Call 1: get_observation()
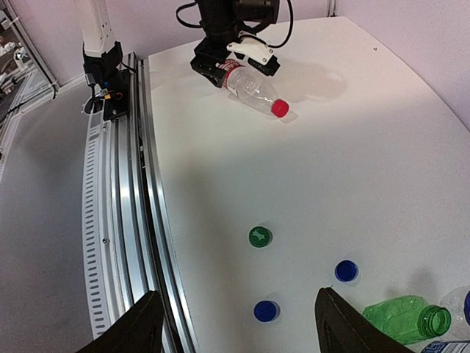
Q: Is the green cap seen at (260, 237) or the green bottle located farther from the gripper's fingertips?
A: The green cap
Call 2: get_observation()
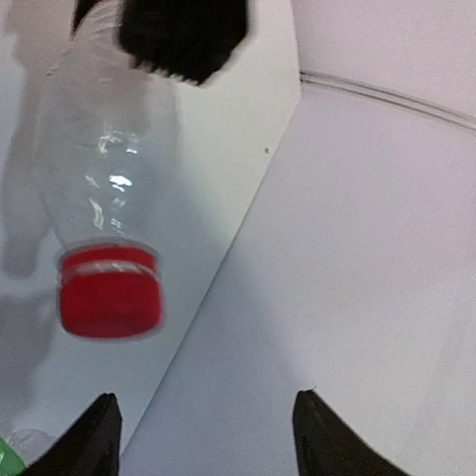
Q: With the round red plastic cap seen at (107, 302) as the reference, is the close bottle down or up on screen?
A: Up
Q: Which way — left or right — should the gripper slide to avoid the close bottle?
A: Right
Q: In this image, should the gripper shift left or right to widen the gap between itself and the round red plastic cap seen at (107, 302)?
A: Right
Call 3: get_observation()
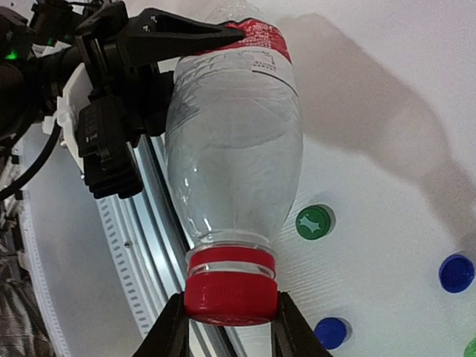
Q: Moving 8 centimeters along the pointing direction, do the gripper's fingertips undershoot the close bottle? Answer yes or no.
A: No
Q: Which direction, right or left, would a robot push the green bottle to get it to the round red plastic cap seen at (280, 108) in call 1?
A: Left
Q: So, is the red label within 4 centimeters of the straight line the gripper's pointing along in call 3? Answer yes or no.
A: No
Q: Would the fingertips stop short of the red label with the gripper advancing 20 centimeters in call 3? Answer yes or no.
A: No
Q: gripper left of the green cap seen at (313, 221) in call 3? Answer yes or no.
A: Yes
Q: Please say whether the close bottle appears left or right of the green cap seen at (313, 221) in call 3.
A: Left
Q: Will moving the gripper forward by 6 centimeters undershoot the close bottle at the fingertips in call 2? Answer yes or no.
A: No
